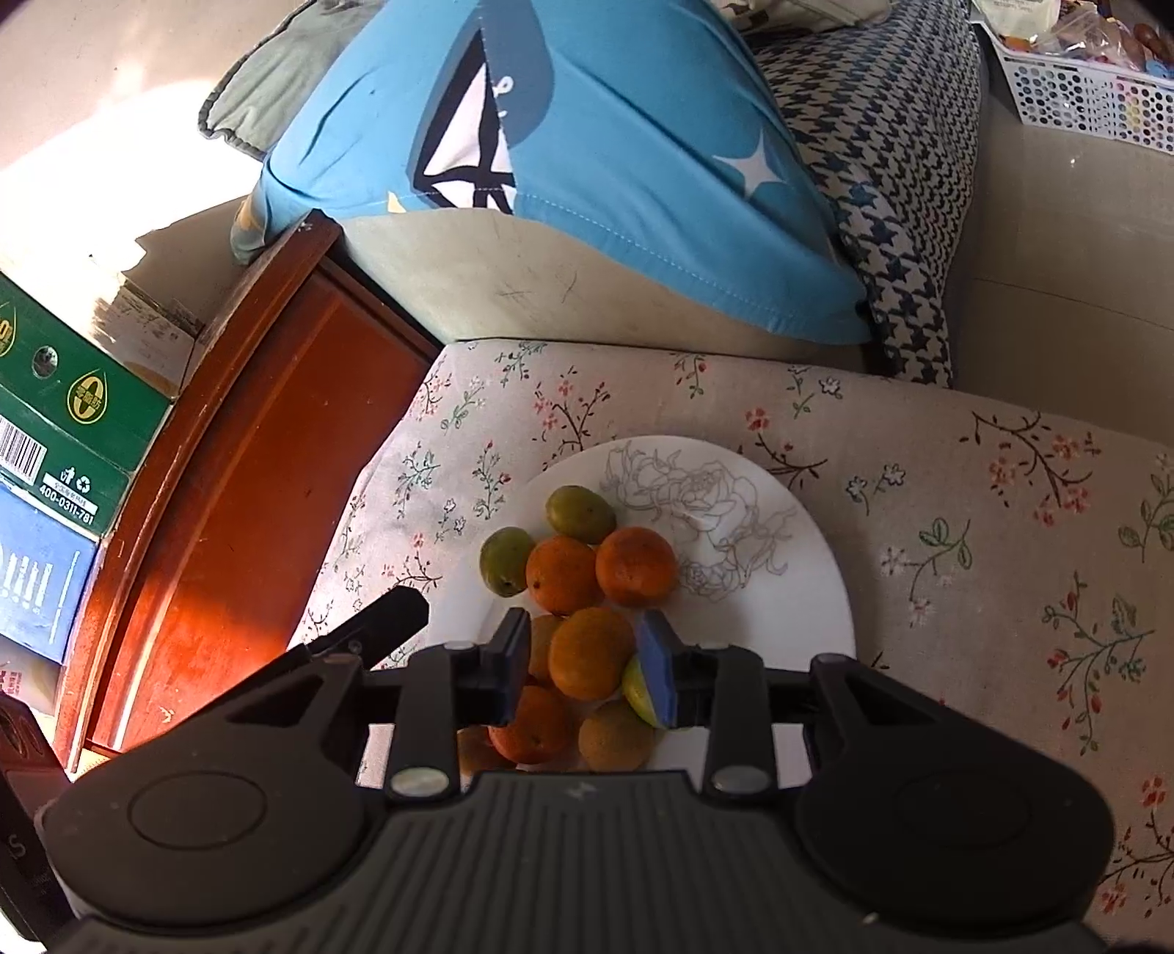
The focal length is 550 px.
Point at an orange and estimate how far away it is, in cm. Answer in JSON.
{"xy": [591, 652], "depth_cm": 18.7}
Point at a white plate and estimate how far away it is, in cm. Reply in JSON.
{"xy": [771, 558], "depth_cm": 18.5}
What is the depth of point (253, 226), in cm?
40.7
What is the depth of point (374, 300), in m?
0.388
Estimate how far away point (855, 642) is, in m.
0.152
